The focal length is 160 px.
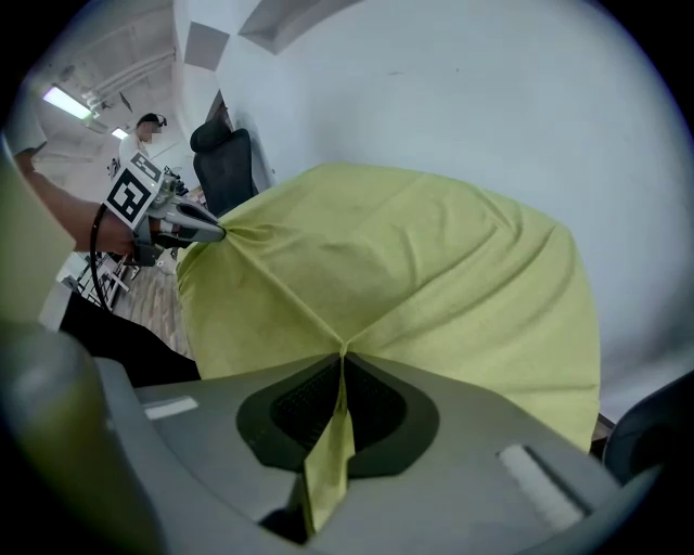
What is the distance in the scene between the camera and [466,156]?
32.5 cm

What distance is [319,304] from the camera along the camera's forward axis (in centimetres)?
18.9

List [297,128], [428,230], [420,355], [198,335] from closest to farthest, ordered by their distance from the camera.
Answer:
[420,355] → [198,335] → [428,230] → [297,128]

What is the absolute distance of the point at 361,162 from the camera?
0.574m

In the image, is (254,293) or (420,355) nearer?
(420,355)

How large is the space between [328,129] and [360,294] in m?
0.753

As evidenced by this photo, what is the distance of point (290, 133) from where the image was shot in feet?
2.140

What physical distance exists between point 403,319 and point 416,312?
0.62 inches

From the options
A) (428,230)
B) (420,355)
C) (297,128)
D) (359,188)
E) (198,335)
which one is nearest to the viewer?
(420,355)

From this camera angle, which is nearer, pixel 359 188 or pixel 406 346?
pixel 406 346

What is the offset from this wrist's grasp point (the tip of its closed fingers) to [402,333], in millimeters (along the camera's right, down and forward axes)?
(63, 7, 47)

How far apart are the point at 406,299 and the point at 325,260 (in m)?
0.120

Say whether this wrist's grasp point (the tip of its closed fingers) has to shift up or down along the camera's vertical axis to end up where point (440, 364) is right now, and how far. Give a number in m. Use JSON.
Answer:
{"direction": "down", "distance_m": 0.037}

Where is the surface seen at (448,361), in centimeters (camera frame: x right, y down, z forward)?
(10.2, 8.8, 13.6)

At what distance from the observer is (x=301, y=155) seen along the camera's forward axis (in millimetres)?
764

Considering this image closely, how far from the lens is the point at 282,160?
716 millimetres

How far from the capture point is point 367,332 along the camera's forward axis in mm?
159

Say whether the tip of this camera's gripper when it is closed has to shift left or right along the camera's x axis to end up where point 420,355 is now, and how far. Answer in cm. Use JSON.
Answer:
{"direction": "right", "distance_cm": 7.9}

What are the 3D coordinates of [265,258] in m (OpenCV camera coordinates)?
(-0.133, -0.025, 0.249)

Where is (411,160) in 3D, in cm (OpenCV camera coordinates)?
(21.0, -36.6, 44.6)

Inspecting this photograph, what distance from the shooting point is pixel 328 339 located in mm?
161

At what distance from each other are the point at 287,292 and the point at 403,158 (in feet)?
1.791

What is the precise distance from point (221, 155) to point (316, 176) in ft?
2.286

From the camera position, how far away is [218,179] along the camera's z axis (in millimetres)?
717

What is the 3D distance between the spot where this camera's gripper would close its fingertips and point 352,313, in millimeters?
71

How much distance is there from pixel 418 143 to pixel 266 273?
547 mm

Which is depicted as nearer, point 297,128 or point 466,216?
point 466,216
